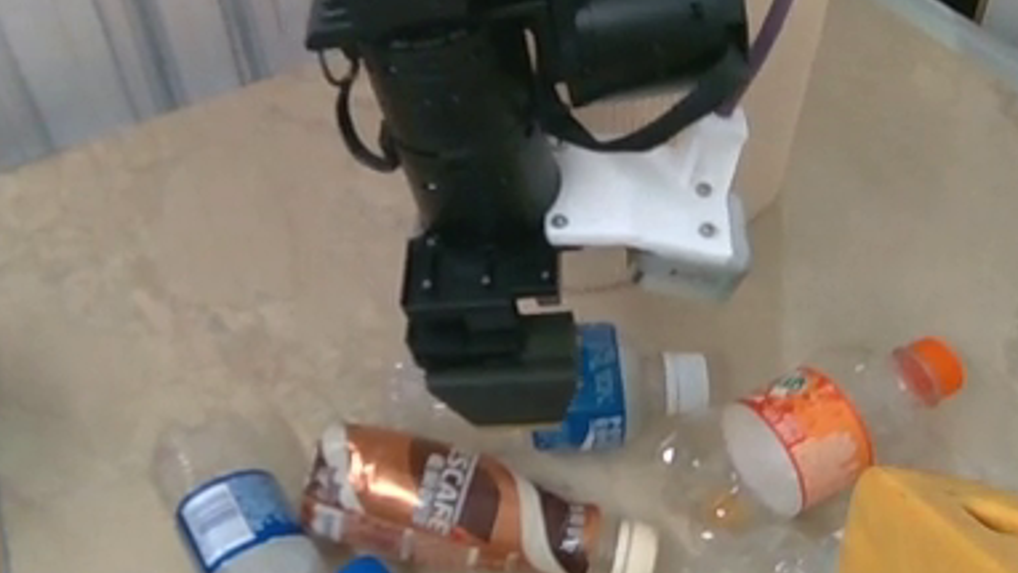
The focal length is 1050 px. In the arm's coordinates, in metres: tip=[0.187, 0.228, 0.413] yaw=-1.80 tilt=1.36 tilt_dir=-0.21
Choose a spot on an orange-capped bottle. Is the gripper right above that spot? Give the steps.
Orange-capped bottle: at (816, 425)
Going straight down, the gripper lands: below the picture
Error right in the picture ~ 0.154 m
Error up in the picture ~ 0.241 m
Picture right, in the arm's axes = (cos(yaw), sin(yaw)) = (cos(-1.80), sin(-1.80)) = (-0.227, -0.974)
Picture up, in the arm's axes = (-sin(yaw), cos(yaw)) = (0.974, -0.227)
Move = error right * picture right + error up * picture up = 0.154 * (-0.227, -0.974) + 0.241 * (0.974, -0.227) = (0.200, -0.205) m
New position = tip + move = (0.187, 0.228) + (0.200, -0.205) = (0.387, 0.023) m
Distance to move = sqrt(0.200**2 + (-0.205)**2) = 0.286 m
Lined up (within 0.02 m)? 0.286 >= 0.02, so no
